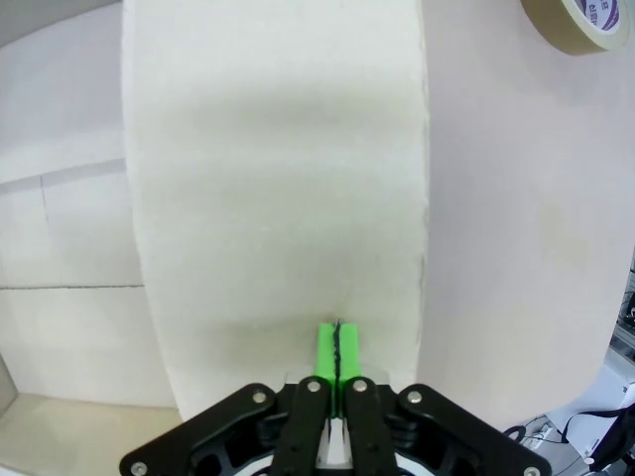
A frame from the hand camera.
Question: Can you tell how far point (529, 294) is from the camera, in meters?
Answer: Approx. 0.294 meters.

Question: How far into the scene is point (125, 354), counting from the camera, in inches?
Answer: Approx. 10.5 inches.

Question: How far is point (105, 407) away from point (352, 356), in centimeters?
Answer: Approx. 28.6 centimeters.

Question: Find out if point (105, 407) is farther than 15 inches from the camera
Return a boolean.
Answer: False

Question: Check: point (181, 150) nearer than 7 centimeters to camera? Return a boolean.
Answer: False

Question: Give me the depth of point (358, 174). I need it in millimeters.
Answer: Approx. 135 millimeters.

